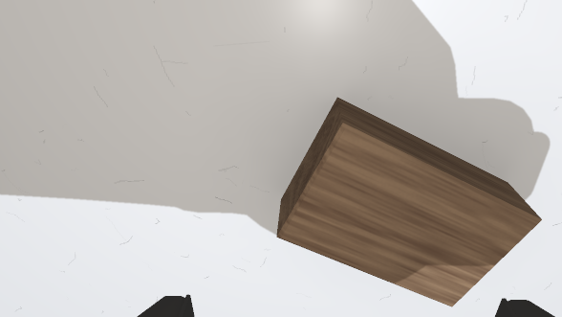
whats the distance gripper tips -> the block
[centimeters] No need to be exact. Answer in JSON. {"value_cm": 4}
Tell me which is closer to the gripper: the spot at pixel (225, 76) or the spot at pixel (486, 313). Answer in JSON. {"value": "spot at pixel (225, 76)"}
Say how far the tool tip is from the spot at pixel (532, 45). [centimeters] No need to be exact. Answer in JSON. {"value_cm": 9}
